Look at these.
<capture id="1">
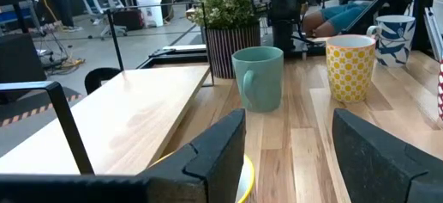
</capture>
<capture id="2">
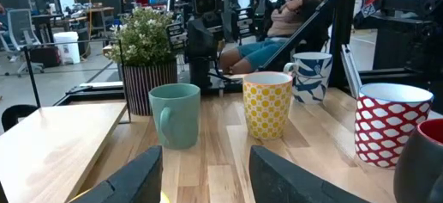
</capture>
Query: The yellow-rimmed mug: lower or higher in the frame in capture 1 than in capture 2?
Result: Higher
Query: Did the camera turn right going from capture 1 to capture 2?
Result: Yes
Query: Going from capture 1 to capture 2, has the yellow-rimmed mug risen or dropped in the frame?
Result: Dropped
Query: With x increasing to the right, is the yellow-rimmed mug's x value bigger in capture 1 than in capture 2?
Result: Yes
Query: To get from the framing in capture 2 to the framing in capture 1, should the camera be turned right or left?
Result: Left
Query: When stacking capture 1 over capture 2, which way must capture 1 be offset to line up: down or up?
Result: Down
